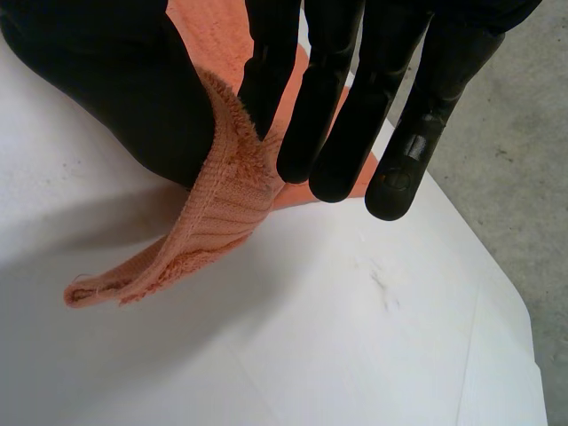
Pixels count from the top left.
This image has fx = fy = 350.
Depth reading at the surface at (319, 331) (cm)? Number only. 21.2
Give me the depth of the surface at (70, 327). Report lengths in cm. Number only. 12.8
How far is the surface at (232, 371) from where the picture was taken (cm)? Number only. 16.1
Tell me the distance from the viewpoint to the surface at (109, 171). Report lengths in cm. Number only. 17.6
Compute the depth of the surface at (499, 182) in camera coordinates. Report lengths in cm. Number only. 56.4
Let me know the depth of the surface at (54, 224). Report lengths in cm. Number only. 14.5
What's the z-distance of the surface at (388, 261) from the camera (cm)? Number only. 32.0
